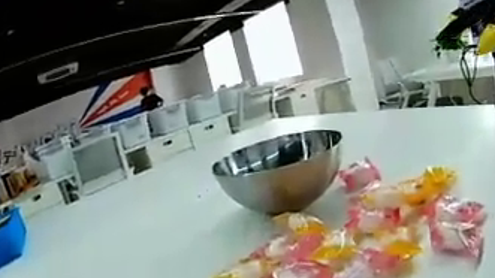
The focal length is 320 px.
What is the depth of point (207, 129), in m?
2.704
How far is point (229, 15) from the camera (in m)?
5.147
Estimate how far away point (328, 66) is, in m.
4.401
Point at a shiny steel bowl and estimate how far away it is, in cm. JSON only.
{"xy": [274, 177], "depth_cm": 37.8}
